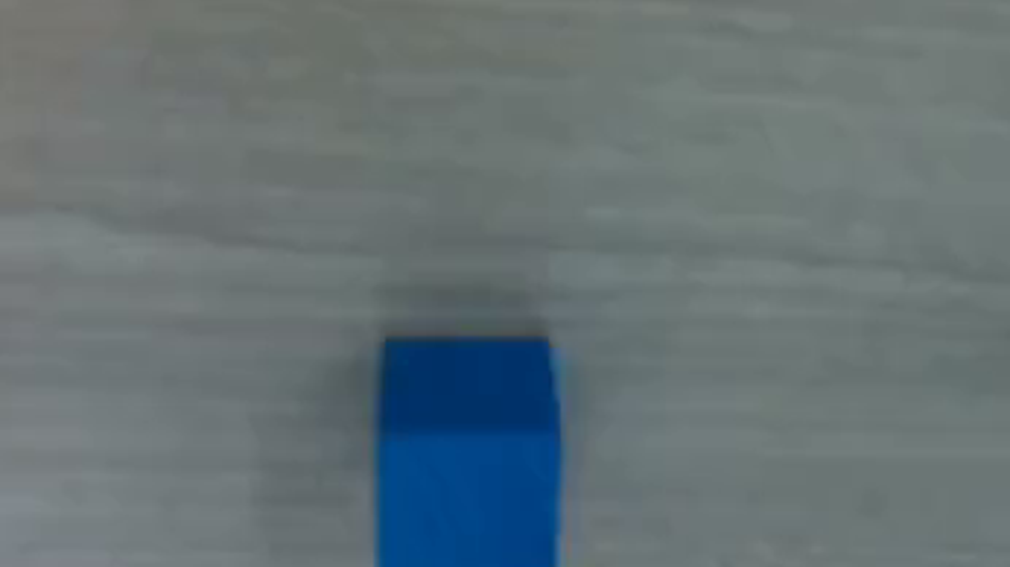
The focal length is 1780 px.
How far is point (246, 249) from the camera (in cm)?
25.3
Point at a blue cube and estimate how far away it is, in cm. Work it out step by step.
Pixel: (471, 434)
Endpoints: (378, 461), (561, 461)
Size in pixels = 561 − 378 = 183 px
Physical size ≈ 2.5 cm
Distance from the camera = focal length × physical size / size in pixels = 1780 × 2.5 / 183 = 24.3 cm
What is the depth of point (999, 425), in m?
0.279
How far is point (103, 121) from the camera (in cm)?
24.2
